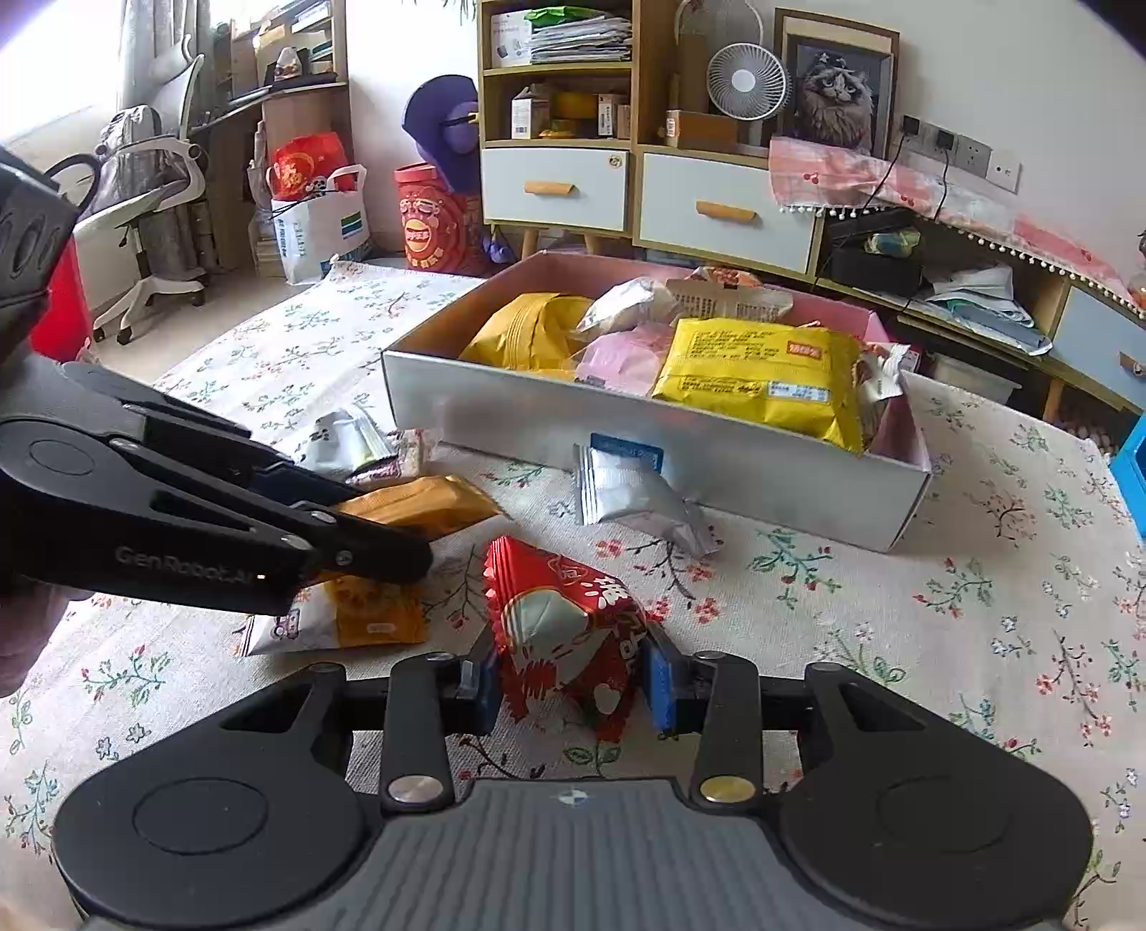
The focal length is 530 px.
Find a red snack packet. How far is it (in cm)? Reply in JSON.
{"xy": [566, 625], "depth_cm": 11.9}
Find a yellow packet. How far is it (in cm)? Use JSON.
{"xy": [781, 376], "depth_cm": 19.4}
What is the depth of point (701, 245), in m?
0.991
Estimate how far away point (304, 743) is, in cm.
6.2
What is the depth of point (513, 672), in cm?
11.8
